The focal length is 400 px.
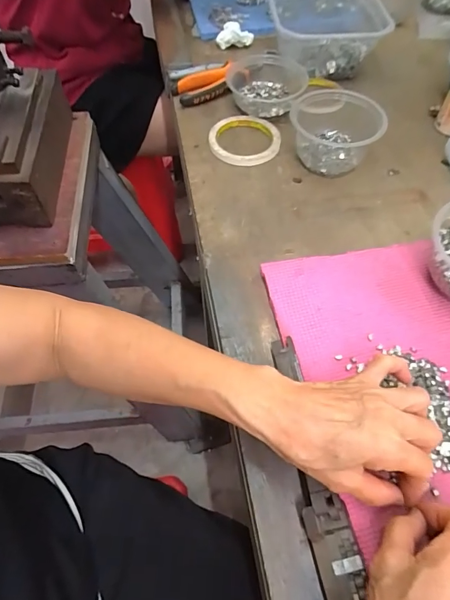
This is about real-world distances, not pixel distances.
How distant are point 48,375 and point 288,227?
0.30 m

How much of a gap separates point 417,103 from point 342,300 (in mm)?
397

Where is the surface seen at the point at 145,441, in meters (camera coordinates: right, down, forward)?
(-0.195, 0.346, 0.971)

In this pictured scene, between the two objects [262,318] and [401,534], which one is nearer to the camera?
[401,534]

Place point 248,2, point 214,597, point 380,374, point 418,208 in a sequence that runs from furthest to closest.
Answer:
1. point 248,2
2. point 418,208
3. point 214,597
4. point 380,374

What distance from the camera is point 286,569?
293mm

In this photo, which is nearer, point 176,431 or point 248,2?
point 248,2

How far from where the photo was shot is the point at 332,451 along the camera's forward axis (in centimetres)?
26.2

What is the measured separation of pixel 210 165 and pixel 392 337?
12.27 inches

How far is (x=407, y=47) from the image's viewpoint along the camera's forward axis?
0.68m

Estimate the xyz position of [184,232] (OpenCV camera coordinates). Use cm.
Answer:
(-14.8, -24.7, 145.5)

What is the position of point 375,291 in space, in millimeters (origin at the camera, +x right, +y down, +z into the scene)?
(155, -9, 407)

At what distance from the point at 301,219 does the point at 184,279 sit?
0.78 m

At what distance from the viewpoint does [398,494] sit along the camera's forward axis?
0.946 ft

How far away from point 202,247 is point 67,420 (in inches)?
24.55

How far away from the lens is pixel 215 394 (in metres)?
0.29

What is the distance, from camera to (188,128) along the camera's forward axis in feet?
1.84

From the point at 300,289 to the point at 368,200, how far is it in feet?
0.56

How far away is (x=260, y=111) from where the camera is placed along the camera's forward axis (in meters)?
0.56

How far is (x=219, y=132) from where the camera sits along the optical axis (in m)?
0.55

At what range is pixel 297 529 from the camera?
308mm

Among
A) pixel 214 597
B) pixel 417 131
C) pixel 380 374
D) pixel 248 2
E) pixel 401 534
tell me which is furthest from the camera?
pixel 248 2

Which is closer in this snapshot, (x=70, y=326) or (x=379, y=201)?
(x=70, y=326)
